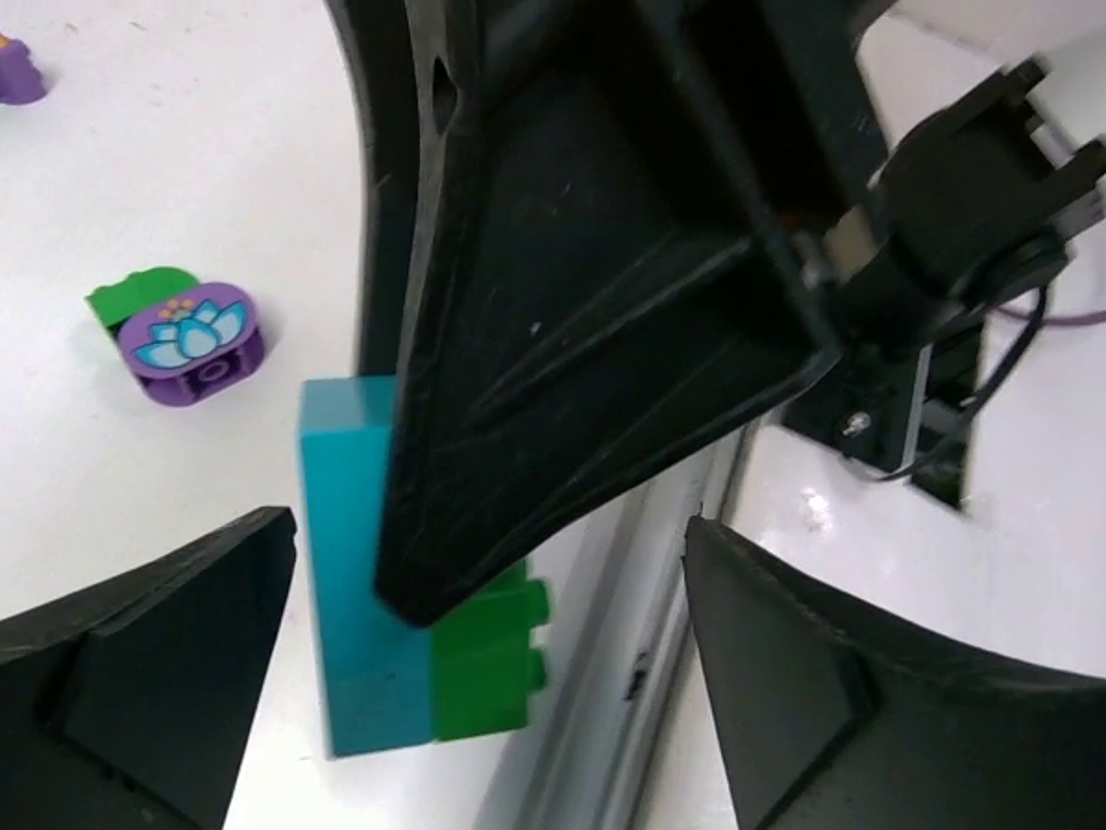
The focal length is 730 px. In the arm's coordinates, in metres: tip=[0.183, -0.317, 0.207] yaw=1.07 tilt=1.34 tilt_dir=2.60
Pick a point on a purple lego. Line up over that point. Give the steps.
Purple lego: at (195, 342)
Spot straight below the gripper: (484, 531)
Offset right in the picture ≈ -0.117 m
Offset up in the picture ≈ 0.138 m
Picture right, in the arm's axes = (cos(yaw), sin(yaw)) = (cos(1.07), sin(1.07)) = (0.480, 0.877)
Picture up, in the arm's axes = (-sin(yaw), cos(yaw)) = (-0.877, 0.480)
Move = offset right × picture right + offset up × picture up = -0.117 × (0.480, 0.877) + 0.138 × (-0.877, 0.480) = (-0.177, -0.036) m
Goal = tip + move = (0.183, -0.317) + (-0.177, -0.036) = (0.006, -0.353) m
Distance to move = √((-0.177)² + (-0.036)²) = 0.181 m
Lined up to begin with (within 0.02 m)? 0.181 ≥ 0.02, so no
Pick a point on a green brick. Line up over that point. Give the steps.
Green brick: at (487, 666)
Spot straight below the gripper: (484, 531)
Offset right in the picture ≈ 0.000 m
Offset up in the picture ≈ -0.027 m
Picture right, in the arm's axes = (cos(yaw), sin(yaw)) = (cos(1.07), sin(1.07)) = (0.480, 0.877)
Picture up, in the arm's axes = (-sin(yaw), cos(yaw)) = (-0.877, 0.480)
Move = offset right × picture right + offset up × picture up = 0.000 × (0.480, 0.877) + (-0.027) × (-0.877, 0.480) = (0.024, -0.013) m
Goal = tip + move = (0.183, -0.317) + (0.024, -0.013) = (0.207, -0.330) m
Distance to move = √(0.024² + (-0.013)²) = 0.027 m
Lined up to begin with (within 0.02 m)? 0.027 ≥ 0.02, so no
